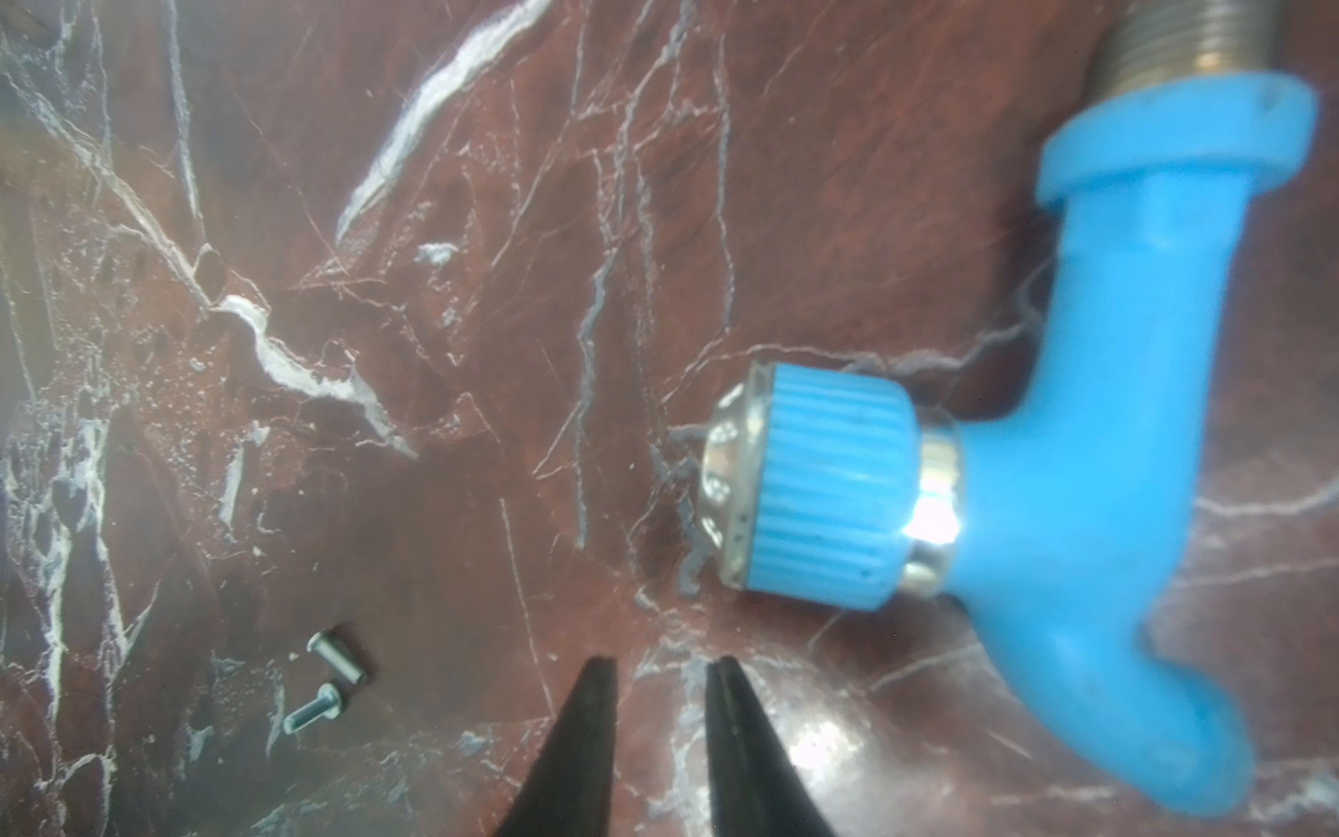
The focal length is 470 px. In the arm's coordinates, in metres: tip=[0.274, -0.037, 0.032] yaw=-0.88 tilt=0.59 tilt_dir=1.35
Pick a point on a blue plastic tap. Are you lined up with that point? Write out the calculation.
Blue plastic tap: at (1086, 434)
Spot straight below the gripper: (697, 630)
Offset right in the image ≈ 0.067 m
Offset up in the image ≈ 0.048 m
Image right, in the arm's axes = (cos(yaw), sin(yaw)) = (cos(-0.88), sin(-0.88)) = (0.637, -0.771)
Image up, in the arm's axes = (-sin(yaw), cos(yaw)) = (0.771, 0.637)
Move = offset right × image right + offset up × image up = 0.067 × (0.637, -0.771) + 0.048 × (0.771, 0.637) = (0.080, -0.021) m
Target = tip + move = (0.274, -0.037) + (0.080, -0.021) = (0.354, -0.058) m
Distance to move = √(0.080² + (-0.021)²) = 0.083 m
Lined up (within 0.02 m)? 0.083 ≥ 0.02, so no
